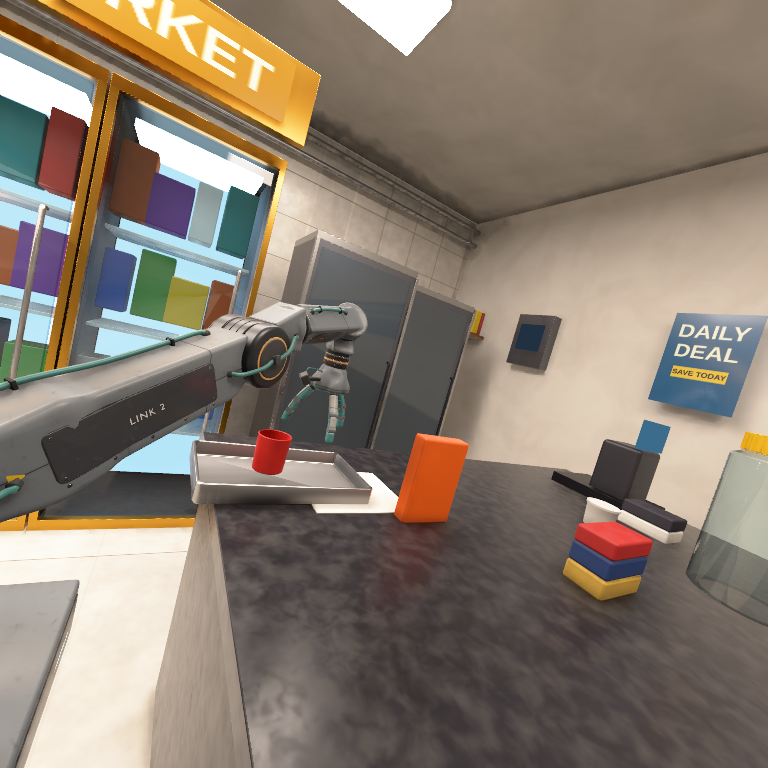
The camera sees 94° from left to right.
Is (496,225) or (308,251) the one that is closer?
(308,251)

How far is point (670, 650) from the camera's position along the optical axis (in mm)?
718

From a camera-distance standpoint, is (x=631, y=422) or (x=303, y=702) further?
(x=631, y=422)

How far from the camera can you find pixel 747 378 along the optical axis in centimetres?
217.8

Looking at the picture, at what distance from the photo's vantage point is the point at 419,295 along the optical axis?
306.7 centimetres

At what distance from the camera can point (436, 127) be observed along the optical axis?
2.97 meters

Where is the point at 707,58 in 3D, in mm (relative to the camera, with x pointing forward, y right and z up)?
(1857, 1680, 1691)

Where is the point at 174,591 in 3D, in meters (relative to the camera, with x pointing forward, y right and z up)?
(1.724, -1.010, -1.001)

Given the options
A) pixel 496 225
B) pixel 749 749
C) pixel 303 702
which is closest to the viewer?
pixel 303 702

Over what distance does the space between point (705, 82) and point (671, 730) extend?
295.8cm

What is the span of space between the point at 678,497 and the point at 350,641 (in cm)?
272.2

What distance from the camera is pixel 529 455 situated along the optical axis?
131.19 inches

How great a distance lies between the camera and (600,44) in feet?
6.34

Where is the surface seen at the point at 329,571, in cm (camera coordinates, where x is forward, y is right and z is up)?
(67.6, -10.3, -35.4)

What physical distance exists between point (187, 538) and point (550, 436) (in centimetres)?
289.6

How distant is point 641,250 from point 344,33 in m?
2.64

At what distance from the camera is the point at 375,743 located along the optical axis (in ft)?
1.32

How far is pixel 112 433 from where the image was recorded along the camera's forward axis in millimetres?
357

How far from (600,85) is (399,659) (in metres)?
3.06

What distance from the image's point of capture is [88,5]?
1386 mm

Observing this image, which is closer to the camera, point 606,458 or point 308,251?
point 606,458

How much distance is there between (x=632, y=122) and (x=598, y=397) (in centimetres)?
192.7

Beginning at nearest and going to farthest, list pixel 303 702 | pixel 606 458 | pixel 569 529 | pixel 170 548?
pixel 303 702 < pixel 569 529 < pixel 606 458 < pixel 170 548
